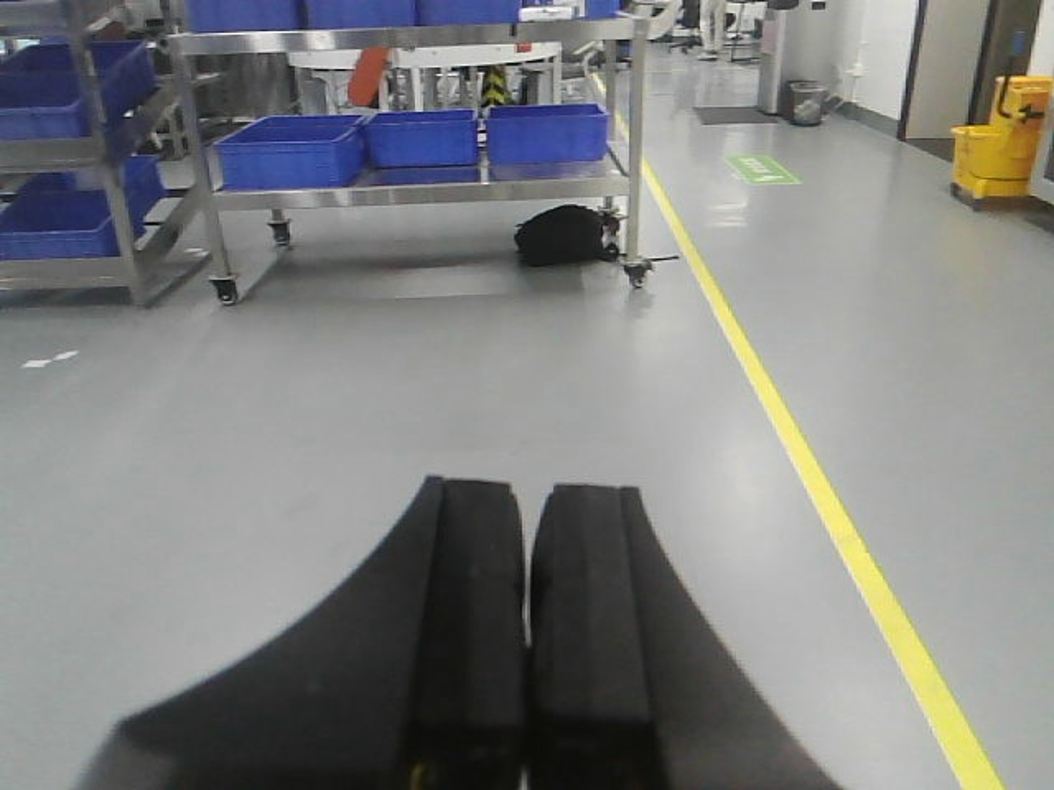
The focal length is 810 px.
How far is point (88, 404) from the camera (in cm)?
215.9
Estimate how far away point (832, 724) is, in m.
1.193
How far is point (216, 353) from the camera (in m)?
2.415
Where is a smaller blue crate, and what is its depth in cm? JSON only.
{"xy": [287, 152], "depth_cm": 262.8}
